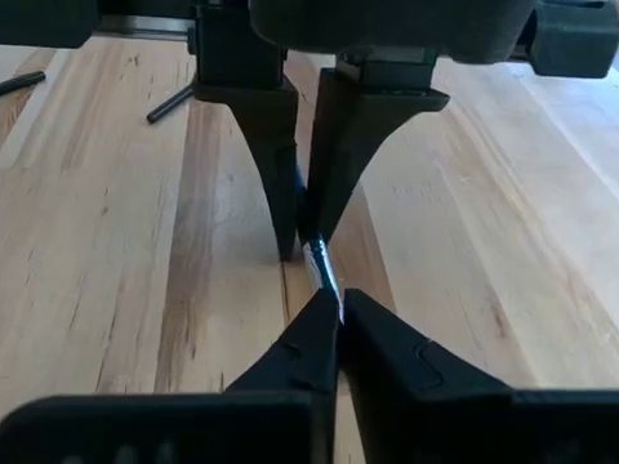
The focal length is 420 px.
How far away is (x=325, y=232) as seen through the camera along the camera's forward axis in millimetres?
157

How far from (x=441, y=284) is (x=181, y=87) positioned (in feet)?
0.62

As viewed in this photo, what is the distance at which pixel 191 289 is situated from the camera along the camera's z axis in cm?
15.9

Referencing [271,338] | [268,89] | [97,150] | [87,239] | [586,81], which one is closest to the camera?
[268,89]

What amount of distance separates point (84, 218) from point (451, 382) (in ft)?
0.55

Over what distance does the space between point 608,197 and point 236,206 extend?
0.19 m

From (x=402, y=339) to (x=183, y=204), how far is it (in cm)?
13.8

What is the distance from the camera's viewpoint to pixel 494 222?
7.78 inches

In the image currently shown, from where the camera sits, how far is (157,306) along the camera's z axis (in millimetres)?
153

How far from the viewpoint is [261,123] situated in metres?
0.12

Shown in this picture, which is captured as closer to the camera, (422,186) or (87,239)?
(87,239)

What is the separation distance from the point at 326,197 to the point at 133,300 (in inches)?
3.19

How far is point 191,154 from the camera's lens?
0.690ft

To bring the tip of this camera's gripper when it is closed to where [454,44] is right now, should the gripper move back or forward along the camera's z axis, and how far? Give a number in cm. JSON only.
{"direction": "back", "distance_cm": 3.4}

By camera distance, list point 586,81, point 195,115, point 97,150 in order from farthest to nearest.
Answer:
point 586,81, point 195,115, point 97,150

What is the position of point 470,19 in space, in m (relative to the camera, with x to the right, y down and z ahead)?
(0.028, -0.037, 0.072)

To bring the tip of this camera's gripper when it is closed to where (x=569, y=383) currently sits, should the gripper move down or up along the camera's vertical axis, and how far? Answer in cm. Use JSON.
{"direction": "down", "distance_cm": 3.5}

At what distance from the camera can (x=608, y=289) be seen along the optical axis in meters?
0.18

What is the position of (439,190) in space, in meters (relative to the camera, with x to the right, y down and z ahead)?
(0.065, -0.021, 0.209)

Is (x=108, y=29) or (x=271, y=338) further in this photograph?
(x=271, y=338)

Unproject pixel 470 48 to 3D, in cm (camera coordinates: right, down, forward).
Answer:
(2.9, -3.4, 7.6)

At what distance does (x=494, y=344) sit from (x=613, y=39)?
0.345 feet

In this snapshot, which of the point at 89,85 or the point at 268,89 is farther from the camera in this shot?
the point at 89,85

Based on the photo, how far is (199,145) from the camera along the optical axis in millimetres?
215

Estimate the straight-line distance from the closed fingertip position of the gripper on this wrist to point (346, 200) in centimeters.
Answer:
5.1

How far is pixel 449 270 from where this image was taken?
17.7 centimetres

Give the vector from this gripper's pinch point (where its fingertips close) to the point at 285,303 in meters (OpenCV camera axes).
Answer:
(-0.019, 0.009, 0.049)
